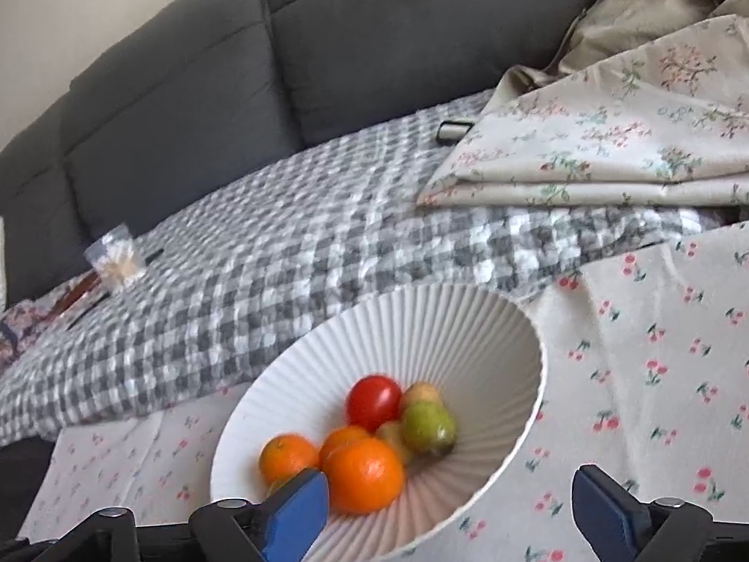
[request] Before the grasp: does the green fruit seen at column 427, row 426 fit within a 6 centimetres grip aperture? (Y/N)
[reply] Y.
[request] What's the camera depth reading for the white ribbed bowl, in centimeters? No need to be exact.
[reply] 34 centimetres from the camera.
[request] Estimate how far the green fruit seen at column 427, row 426 lies from the white ribbed bowl seen at column 464, row 339 in the physical scene. Use centimeters. No need to be exact.
[reply] 8 centimetres
